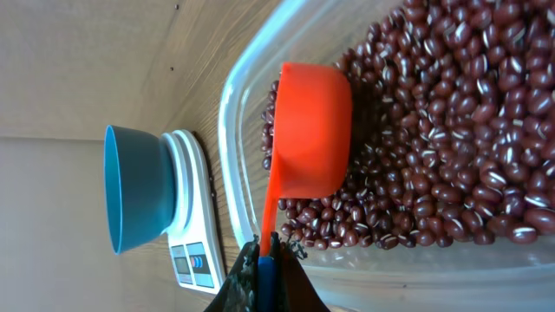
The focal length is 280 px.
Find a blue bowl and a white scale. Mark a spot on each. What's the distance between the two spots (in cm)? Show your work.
Blue bowl: at (140, 182), depth ~ 31.2 cm
White scale: at (195, 254), depth ~ 35.6 cm
Offset across the image ~ 10.8 cm
Depth offset = 35.6 - 31.2 = 4.4 cm
Straight-line distance = sqrt(offset across the image**2 + depth offset**2) = sqrt(10.8**2 + 4.4**2) = 11.7 cm
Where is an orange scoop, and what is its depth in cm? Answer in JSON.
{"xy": [313, 100], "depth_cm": 10.7}
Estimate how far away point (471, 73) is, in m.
0.10
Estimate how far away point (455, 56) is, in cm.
10.3
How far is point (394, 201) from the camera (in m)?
0.12
